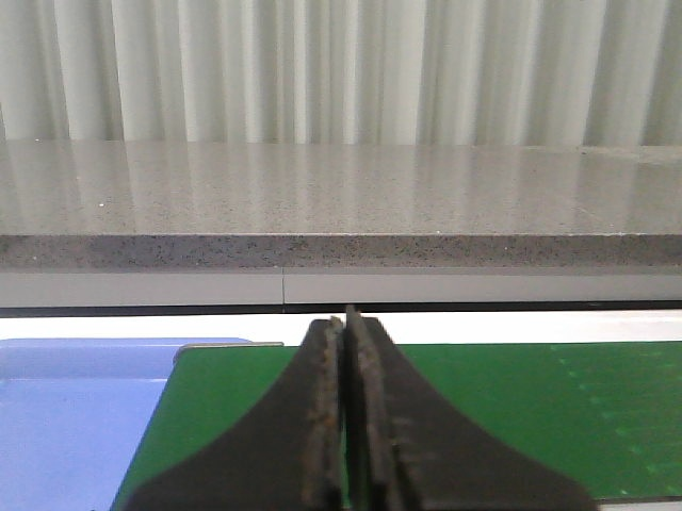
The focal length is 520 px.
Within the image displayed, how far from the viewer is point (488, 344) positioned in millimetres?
404

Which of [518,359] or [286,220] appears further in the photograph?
[286,220]

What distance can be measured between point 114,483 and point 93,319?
0.253 metres

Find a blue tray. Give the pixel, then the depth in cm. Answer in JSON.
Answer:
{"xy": [76, 415], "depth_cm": 41.7}

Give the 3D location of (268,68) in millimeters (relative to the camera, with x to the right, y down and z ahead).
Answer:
(-144, -325, 1033)

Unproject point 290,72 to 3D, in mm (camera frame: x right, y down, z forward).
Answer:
(-101, -319, 1040)

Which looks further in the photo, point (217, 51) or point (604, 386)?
point (217, 51)

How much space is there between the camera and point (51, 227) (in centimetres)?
56.0

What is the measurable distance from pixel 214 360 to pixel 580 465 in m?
0.239

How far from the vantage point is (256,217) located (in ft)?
1.995

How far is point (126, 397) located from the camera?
0.440 m

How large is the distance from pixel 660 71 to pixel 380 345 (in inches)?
46.80

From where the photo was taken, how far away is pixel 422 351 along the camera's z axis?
393mm

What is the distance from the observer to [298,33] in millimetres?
1010

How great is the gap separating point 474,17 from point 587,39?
0.733ft

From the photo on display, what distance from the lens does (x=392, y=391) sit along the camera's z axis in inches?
3.19

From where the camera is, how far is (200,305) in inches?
23.06

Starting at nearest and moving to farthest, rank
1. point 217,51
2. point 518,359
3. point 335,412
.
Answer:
point 335,412 → point 518,359 → point 217,51
